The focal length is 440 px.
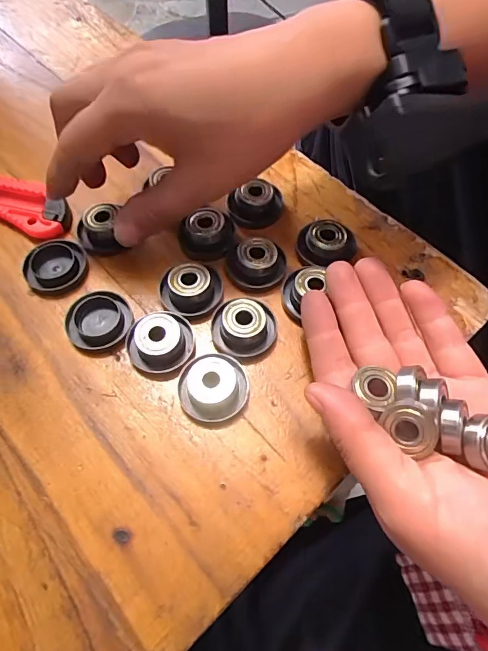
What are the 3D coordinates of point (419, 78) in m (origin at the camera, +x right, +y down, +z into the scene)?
(0.071, -0.099, 0.177)

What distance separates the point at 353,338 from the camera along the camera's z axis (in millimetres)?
200

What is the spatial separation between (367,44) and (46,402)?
0.21 meters

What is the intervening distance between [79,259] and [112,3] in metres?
1.56

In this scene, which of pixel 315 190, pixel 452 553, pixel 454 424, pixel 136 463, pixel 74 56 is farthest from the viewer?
pixel 74 56

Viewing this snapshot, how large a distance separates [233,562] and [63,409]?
10.2cm

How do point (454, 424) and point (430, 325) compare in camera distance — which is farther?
point (430, 325)

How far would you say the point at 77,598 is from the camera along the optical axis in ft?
0.56

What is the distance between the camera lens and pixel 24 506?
0.614 ft

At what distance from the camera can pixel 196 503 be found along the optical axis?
0.617 ft

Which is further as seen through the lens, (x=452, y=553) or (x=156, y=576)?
(x=156, y=576)

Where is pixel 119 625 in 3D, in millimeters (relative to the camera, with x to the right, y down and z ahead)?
(-47, 114, 168)

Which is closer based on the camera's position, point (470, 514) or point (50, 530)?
point (470, 514)

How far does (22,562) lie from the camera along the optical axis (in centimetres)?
17.7

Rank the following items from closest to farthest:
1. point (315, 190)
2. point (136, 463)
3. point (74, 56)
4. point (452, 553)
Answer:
point (452, 553)
point (136, 463)
point (315, 190)
point (74, 56)

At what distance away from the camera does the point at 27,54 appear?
1.119ft

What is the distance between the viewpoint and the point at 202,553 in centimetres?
17.9

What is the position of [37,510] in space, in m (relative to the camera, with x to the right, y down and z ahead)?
(-0.087, 0.078, 0.187)

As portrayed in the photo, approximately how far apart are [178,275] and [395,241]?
0.414 ft

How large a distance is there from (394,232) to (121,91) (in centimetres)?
16.5

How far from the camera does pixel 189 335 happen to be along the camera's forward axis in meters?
0.23

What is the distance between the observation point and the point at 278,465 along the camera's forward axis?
19.5 cm
